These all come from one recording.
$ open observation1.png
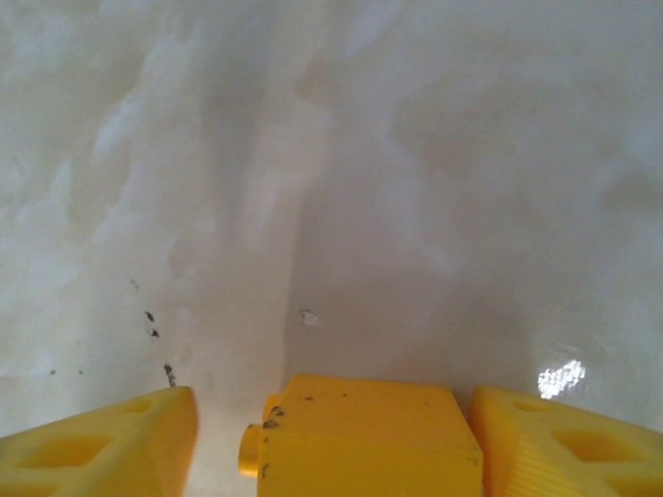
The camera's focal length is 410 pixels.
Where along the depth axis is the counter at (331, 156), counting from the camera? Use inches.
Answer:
3.9
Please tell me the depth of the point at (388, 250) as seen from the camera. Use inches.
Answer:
3.8
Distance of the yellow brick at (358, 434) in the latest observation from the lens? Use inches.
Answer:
2.8
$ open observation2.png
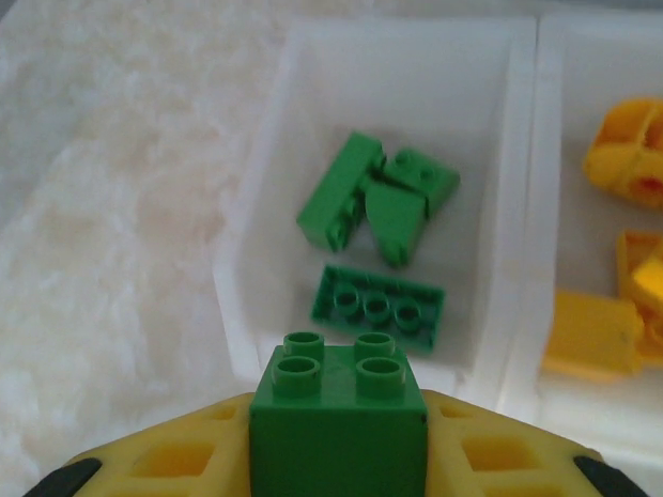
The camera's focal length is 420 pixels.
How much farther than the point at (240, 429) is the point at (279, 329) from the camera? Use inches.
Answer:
5.9
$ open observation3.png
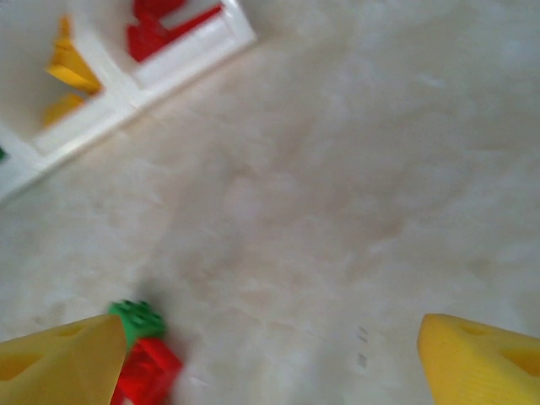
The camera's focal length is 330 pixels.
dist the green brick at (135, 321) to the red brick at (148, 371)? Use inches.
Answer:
1.3
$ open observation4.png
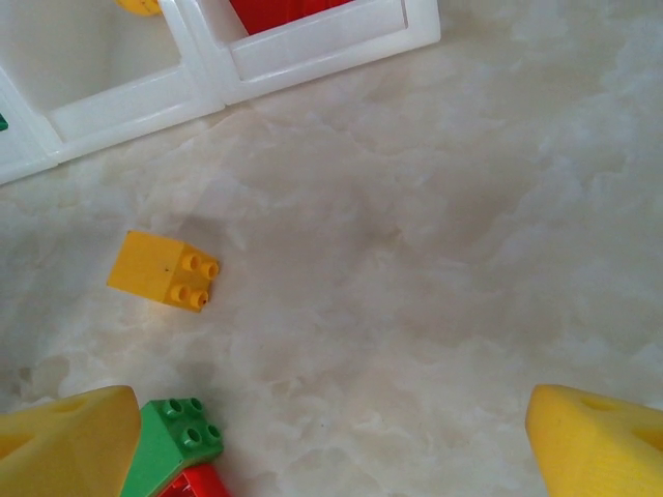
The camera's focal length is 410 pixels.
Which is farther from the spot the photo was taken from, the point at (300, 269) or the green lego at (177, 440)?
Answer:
point at (300, 269)
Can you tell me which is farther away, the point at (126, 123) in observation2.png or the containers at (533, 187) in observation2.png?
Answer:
point at (126, 123) in observation2.png
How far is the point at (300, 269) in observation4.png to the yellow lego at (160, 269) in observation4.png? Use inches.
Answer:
2.7
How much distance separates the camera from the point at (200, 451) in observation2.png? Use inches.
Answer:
2.7
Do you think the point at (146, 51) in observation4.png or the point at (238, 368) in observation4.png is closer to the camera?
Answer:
point at (238, 368) in observation4.png
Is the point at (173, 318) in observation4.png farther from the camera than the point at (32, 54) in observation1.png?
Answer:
Yes
